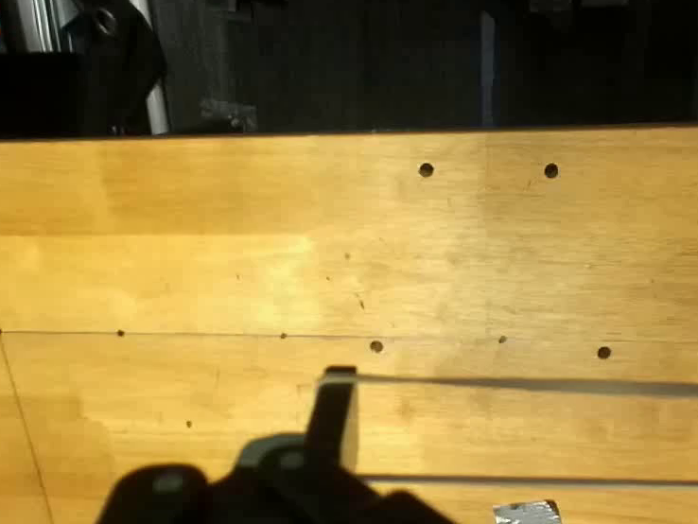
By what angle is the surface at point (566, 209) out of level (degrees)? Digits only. 0
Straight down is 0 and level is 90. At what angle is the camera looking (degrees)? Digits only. 22
